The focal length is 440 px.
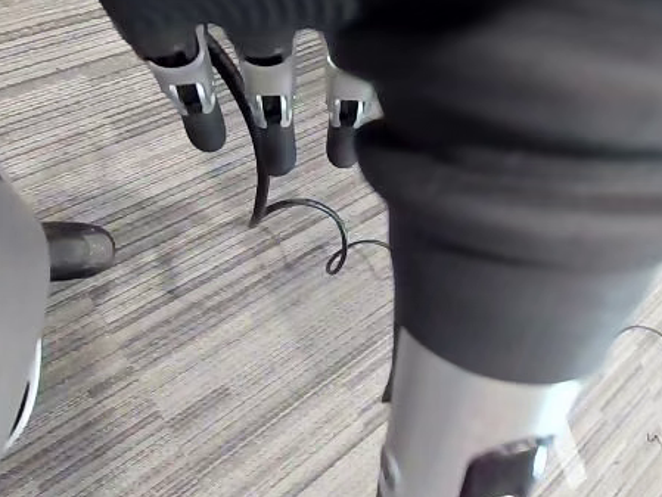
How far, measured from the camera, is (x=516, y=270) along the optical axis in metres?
0.06

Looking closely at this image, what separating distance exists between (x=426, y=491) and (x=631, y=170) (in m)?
0.06

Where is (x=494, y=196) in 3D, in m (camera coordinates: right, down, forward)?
(0.020, -0.006, 0.054)

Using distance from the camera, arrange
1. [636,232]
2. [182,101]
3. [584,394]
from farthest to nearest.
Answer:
[584,394]
[182,101]
[636,232]

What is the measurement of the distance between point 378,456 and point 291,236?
40.1 centimetres

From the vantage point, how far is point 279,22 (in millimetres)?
82

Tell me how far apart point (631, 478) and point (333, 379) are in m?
0.92

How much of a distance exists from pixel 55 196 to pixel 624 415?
1.27 m

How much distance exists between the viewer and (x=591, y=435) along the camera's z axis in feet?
3.42

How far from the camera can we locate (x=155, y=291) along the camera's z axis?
59.7 cm

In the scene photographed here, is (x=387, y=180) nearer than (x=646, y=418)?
Yes

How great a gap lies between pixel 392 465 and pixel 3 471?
2.103 feet

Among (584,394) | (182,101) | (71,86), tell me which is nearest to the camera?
(182,101)

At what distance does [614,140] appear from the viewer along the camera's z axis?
0.171ft

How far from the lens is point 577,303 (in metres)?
0.06

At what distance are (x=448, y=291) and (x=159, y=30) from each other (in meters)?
0.08

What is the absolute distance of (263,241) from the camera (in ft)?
2.15

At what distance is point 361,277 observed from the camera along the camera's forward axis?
73.2 centimetres

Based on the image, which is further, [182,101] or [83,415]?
[83,415]

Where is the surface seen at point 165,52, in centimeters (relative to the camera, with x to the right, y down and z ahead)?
(-4.2, -5.0, 11.0)

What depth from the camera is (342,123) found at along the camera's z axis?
0.15 meters

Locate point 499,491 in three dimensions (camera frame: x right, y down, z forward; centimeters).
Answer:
(2.6, 3.8, 7.2)

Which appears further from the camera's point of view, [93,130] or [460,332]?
[93,130]
